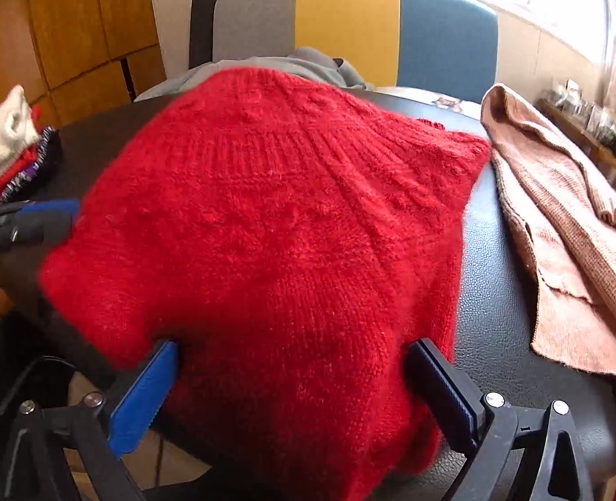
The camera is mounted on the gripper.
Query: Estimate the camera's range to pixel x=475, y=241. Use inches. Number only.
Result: 7.4
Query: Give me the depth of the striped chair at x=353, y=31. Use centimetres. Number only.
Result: 73.2
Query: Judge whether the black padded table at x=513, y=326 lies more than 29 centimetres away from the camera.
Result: nope
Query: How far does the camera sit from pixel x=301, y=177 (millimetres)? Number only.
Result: 126
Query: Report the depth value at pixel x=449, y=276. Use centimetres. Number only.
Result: 11.7
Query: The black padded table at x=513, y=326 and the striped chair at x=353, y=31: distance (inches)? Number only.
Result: 39.8
